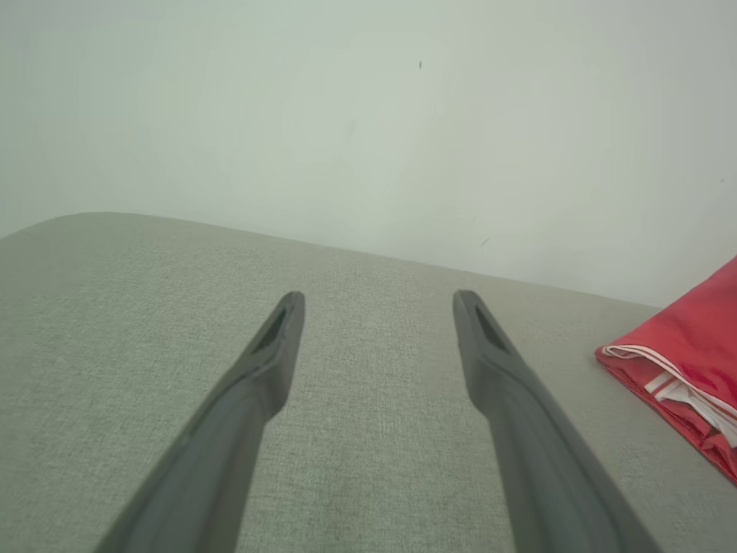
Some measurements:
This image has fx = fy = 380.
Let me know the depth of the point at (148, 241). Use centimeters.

40.5 centimeters

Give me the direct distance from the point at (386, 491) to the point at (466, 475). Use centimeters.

5.1 centimeters

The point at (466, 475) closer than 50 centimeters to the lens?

yes

